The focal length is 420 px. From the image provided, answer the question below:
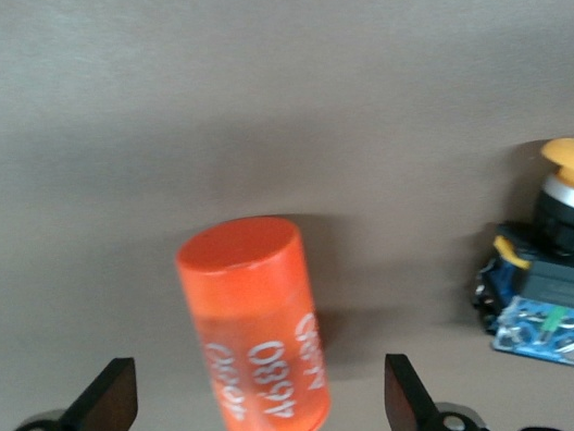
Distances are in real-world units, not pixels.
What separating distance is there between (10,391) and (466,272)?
0.770ft

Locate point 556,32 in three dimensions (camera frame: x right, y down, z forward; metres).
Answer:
(0.090, -0.062, 0.138)

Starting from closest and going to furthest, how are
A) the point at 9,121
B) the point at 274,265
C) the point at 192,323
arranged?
the point at 274,265
the point at 9,121
the point at 192,323

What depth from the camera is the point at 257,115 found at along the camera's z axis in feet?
0.518

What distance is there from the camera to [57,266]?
19.1 centimetres

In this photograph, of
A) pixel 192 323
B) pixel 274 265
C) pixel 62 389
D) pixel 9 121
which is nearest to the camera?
pixel 274 265

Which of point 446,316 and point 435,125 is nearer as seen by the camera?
point 435,125

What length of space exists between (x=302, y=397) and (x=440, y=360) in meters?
0.070

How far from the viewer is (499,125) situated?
151 millimetres

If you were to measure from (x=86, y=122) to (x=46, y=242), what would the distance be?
6.0 cm

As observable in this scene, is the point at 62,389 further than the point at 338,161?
Yes

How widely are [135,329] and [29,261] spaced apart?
56mm

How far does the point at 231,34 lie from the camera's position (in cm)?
14.8

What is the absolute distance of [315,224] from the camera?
17.2cm

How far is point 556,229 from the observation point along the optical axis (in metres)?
0.141

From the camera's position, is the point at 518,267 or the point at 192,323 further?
the point at 192,323

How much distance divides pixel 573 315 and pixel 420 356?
66mm

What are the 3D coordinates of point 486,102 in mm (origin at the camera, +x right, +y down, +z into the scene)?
(71, -40, 149)

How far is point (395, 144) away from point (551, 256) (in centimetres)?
6.6

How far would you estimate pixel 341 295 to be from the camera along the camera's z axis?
183 millimetres

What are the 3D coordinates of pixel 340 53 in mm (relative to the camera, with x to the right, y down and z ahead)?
(19, -57, 147)

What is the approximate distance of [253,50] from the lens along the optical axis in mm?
149

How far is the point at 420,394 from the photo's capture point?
0.403ft
